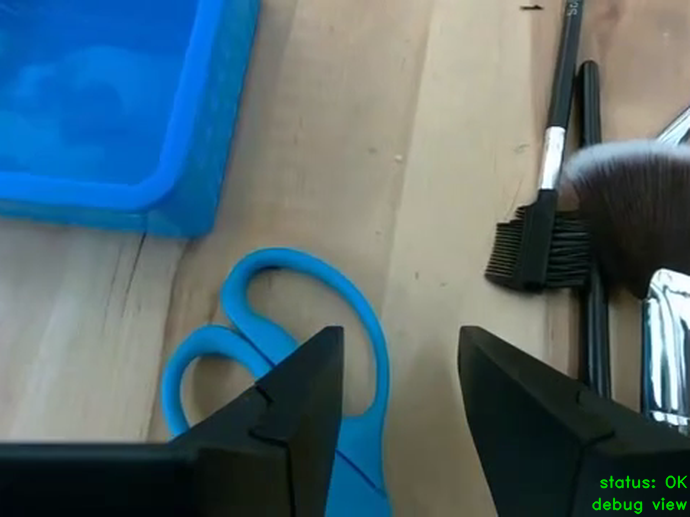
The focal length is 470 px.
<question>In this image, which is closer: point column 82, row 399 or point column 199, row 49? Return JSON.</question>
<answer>{"estimate": "point column 199, row 49"}</answer>
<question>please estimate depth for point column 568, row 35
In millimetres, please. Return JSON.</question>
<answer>{"estimate_mm": 143}</answer>
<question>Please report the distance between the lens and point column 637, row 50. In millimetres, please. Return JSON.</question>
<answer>{"estimate_mm": 144}</answer>
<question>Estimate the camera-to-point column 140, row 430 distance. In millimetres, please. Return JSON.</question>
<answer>{"estimate_mm": 119}</answer>
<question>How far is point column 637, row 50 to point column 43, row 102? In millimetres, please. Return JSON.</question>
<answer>{"estimate_mm": 183}</answer>
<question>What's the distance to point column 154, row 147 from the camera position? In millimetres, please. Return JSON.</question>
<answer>{"estimate_mm": 137}</answer>
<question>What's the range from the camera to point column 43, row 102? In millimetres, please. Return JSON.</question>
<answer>{"estimate_mm": 141}</answer>
